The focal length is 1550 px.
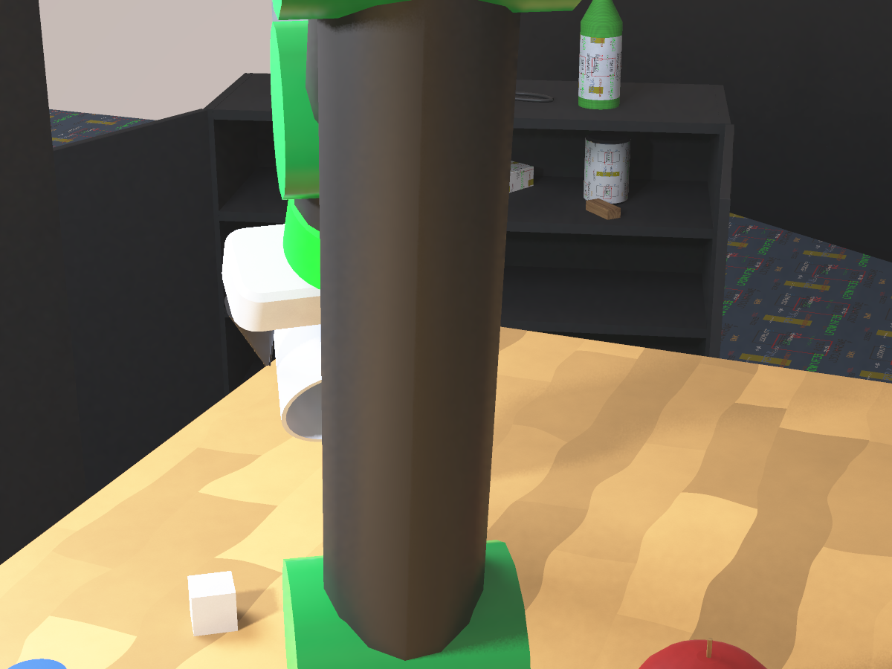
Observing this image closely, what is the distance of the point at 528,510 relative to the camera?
1.084m

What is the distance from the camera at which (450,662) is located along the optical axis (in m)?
0.664

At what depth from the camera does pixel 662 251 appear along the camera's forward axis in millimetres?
2751

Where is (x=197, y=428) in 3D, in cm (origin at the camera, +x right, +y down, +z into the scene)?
(-19.5, 7.4, 121.0)

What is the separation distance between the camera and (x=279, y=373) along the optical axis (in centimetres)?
97.8

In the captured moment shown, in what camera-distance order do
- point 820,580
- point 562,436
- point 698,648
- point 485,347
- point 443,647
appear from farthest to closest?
point 562,436, point 820,580, point 698,648, point 443,647, point 485,347

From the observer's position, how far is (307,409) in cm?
100.6

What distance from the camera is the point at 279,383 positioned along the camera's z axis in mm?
975

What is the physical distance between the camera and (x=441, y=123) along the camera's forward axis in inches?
20.69

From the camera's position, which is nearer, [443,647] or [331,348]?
[331,348]

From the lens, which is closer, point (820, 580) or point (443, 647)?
point (443, 647)

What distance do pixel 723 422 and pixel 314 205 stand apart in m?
0.495

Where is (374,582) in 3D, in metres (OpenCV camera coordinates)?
(-0.030, 0.103, 0.640)

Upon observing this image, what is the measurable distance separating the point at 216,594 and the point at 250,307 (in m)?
0.178

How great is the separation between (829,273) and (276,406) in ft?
10.938

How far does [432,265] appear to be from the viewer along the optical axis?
0.556 m

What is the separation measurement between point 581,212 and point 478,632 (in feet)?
6.210

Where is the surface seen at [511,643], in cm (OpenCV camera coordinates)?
(2.8, 13.4, 66.9)

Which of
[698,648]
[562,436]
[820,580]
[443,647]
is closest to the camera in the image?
[443,647]

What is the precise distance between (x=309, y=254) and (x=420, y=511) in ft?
0.942

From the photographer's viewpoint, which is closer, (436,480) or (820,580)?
(436,480)

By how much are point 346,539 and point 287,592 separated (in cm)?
7.3

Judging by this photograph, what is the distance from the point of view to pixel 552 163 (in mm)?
2717
